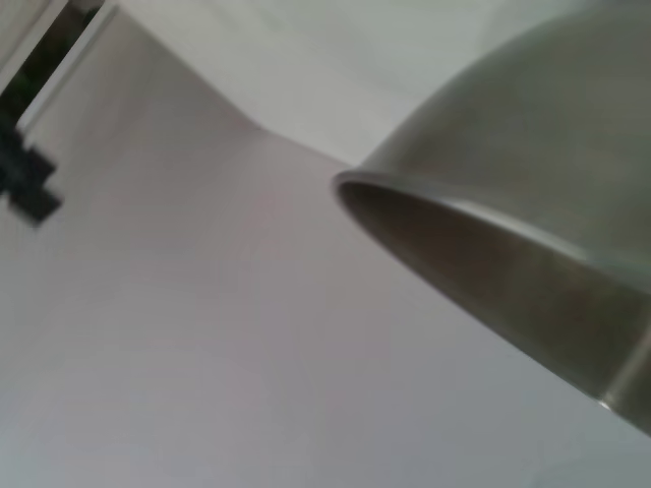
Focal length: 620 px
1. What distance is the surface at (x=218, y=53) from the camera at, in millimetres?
Its depth is about 563 mm.
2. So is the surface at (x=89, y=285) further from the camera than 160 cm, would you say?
no
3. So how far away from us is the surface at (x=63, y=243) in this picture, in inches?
Maybe 30.7 in.
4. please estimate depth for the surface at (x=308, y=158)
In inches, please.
25.9 in or so.
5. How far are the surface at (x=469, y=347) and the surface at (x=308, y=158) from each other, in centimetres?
About 28.7 cm apart.
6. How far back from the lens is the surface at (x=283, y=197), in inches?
25.3 in from the camera.
